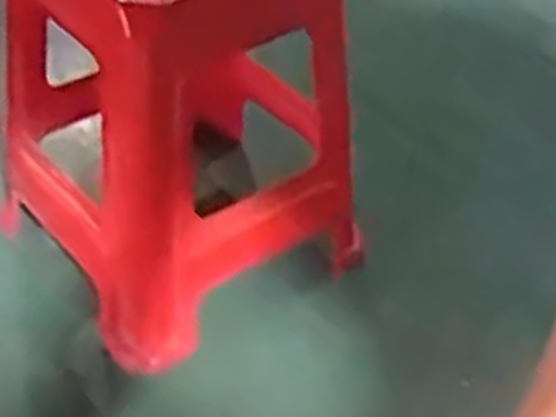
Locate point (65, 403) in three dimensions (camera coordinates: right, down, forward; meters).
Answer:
(-0.252, 0.232, 1.299)

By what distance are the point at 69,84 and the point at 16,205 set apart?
0.610 feet

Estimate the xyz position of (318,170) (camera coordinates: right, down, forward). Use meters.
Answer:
(0.049, -0.046, 1.353)

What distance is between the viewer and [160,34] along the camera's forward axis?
114.7cm

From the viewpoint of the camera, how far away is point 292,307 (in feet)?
4.509

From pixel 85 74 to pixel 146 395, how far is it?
51.6cm

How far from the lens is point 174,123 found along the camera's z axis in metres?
1.188

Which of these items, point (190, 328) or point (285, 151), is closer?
point (190, 328)

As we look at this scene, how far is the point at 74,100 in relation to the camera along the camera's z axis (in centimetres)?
151.9

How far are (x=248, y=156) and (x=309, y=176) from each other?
34.8 centimetres

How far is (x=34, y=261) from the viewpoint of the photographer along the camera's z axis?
1392 millimetres

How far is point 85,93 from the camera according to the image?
1540mm

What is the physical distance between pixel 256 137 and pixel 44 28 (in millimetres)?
394

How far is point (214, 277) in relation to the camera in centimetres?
130.3

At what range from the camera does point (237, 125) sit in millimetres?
1640

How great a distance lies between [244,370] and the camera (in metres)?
1.300

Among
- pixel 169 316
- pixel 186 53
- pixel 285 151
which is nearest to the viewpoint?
pixel 186 53

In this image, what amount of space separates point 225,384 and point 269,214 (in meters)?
0.208

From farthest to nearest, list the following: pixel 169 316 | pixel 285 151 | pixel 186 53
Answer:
1. pixel 285 151
2. pixel 169 316
3. pixel 186 53

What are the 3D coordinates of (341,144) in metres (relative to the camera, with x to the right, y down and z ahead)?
(0.079, -0.080, 1.392)

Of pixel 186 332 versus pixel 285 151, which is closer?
pixel 186 332

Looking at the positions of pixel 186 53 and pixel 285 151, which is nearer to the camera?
pixel 186 53

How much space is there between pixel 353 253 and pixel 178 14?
46.9 cm
